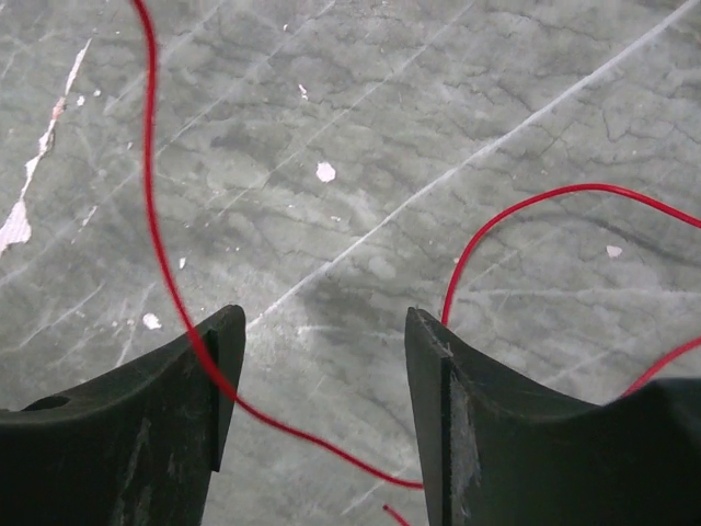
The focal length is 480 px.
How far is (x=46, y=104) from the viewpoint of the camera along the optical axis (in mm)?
199

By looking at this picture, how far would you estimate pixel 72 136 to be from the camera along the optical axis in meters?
0.197

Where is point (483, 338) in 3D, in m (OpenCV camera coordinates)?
(0.045, 0.025, 0.161)

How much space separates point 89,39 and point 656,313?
0.765ft

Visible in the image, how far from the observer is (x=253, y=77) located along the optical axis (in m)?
0.175

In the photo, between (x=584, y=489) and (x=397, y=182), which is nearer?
(x=584, y=489)

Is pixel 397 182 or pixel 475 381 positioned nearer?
pixel 475 381

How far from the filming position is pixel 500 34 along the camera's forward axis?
0.501 ft

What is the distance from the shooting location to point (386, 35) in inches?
6.37

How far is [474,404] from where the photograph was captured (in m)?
0.074

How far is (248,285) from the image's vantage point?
0.181m

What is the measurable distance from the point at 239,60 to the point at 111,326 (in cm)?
12.0

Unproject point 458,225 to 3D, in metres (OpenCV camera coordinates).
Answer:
(0.036, -0.013, 0.160)

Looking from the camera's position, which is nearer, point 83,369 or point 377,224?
point 377,224

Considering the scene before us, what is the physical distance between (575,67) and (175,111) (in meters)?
0.143

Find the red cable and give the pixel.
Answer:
[152,219]

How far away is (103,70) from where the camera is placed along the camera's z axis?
19.1 centimetres

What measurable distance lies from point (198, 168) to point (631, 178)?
150 mm
